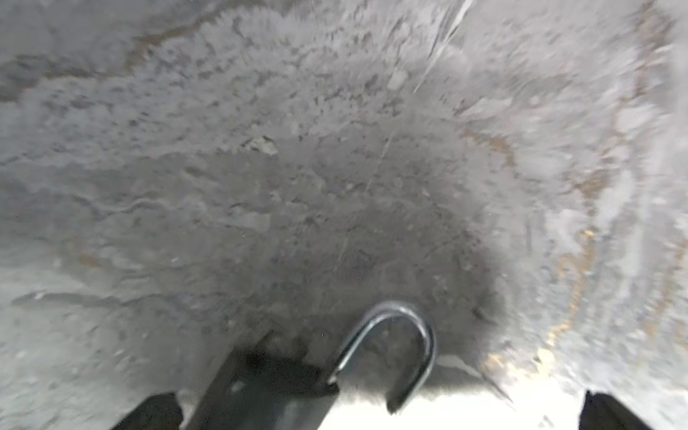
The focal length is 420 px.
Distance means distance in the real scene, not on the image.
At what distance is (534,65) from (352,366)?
95mm

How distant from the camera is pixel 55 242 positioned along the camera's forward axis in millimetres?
123

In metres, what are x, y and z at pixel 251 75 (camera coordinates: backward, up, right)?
(-0.115, 0.036, -0.025)

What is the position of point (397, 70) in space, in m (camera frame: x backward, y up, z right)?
(-0.114, 0.038, 0.015)

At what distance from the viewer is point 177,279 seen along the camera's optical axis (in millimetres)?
123

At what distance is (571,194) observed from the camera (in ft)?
0.382

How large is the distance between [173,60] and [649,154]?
0.136 meters

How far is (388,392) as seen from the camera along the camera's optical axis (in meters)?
0.125

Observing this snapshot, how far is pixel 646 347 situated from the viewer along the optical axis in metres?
0.121

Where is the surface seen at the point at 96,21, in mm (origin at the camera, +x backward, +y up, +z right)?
(-115, 48, -65)

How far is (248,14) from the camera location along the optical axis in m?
0.113

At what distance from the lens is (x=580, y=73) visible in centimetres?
11.2

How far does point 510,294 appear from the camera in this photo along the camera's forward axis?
121mm

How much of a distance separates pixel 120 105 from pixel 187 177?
0.081 ft

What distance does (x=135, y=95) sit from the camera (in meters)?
0.117

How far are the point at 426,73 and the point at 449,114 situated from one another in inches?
0.49

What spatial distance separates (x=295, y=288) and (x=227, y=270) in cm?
1.9

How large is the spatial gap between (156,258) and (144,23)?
0.059 m
